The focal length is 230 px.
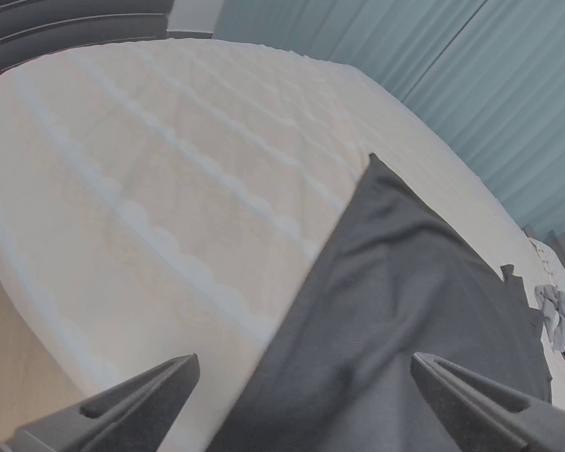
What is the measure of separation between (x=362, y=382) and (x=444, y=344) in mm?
119

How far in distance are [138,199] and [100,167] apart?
0.044 meters

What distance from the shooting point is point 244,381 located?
0.365ft

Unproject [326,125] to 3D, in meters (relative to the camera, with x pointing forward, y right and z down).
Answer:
(0.350, 0.066, -0.160)

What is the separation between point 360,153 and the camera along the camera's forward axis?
335 millimetres

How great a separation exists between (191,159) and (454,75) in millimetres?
1637

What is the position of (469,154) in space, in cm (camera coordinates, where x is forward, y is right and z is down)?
(121.0, 119.8, -49.7)

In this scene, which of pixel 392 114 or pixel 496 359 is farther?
pixel 392 114

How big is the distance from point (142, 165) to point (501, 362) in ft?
1.541

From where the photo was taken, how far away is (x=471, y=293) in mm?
252

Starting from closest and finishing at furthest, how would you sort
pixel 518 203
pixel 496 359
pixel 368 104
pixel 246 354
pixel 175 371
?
pixel 175 371
pixel 246 354
pixel 496 359
pixel 368 104
pixel 518 203

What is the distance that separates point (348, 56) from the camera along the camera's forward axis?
52.55 inches

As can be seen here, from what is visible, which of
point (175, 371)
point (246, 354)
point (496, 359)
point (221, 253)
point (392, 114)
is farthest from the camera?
point (392, 114)

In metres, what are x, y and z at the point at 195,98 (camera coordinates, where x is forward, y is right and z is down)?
(0.248, -0.102, -0.148)

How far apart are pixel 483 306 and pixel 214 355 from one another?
13.99 inches

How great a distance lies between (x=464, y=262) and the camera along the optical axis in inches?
11.35

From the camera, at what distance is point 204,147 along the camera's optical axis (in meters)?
0.204

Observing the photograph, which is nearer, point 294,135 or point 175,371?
point 175,371

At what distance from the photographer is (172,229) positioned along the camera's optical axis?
145 mm

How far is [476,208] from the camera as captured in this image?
21.67 inches

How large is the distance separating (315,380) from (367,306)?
73mm

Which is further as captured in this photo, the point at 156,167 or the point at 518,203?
the point at 518,203

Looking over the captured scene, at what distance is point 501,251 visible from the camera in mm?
458
